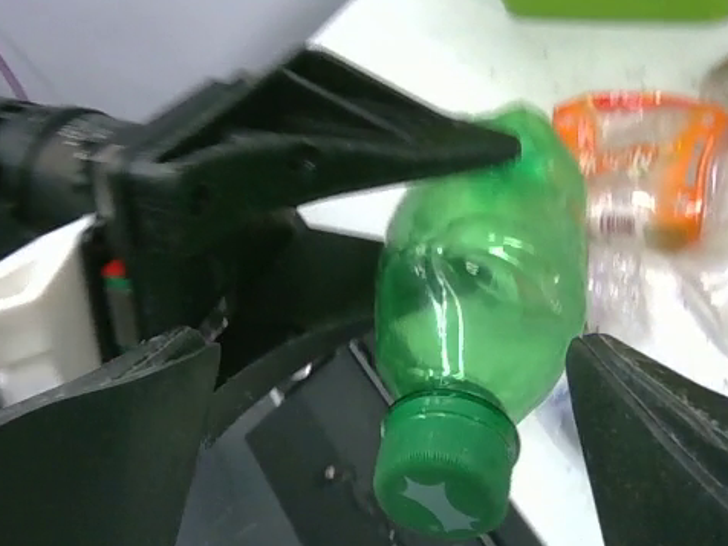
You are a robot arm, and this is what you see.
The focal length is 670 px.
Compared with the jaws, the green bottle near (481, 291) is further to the right in the image.
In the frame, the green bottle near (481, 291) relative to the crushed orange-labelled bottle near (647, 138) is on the left.
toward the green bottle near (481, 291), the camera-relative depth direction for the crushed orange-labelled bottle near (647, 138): closer
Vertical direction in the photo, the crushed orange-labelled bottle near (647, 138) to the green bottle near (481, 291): down.
